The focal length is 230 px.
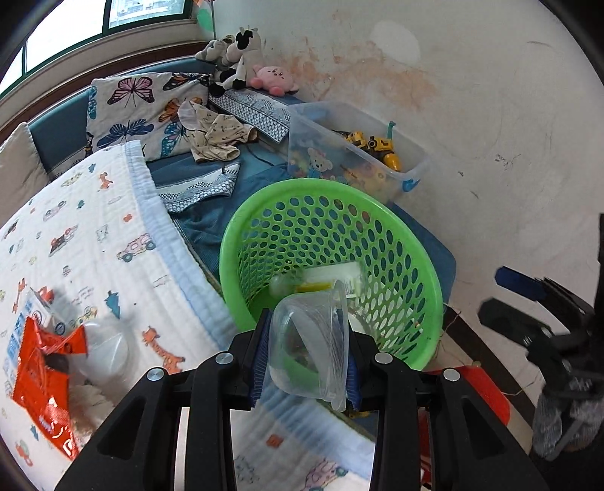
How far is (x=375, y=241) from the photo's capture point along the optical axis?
1.157 ft

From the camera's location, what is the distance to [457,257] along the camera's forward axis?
778 millimetres

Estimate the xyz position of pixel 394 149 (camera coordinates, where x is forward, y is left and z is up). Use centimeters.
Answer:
(71.2, -32.8, 37.8)

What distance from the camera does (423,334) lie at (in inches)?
9.36

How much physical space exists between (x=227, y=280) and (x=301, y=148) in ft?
2.096

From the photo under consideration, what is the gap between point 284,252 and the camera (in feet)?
1.287

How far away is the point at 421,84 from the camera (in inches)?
21.08

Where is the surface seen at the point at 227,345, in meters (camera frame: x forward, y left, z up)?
(0.179, 0.062, -0.074)

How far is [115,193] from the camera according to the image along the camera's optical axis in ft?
0.795

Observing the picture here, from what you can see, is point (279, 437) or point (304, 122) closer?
point (279, 437)

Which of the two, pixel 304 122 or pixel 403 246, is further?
pixel 304 122

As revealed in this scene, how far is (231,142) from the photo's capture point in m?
0.831

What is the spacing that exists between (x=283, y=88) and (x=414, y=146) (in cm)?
61.5

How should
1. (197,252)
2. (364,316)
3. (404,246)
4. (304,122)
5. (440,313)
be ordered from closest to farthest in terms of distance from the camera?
(440,313)
(404,246)
(364,316)
(197,252)
(304,122)

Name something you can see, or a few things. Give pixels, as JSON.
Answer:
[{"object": "orange wrapper", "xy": [41, 370]}, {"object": "clear plastic cup", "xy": [313, 347]}]

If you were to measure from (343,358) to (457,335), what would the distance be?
1.207 m

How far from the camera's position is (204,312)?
0.190 metres

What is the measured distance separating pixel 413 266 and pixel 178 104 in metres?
1.074
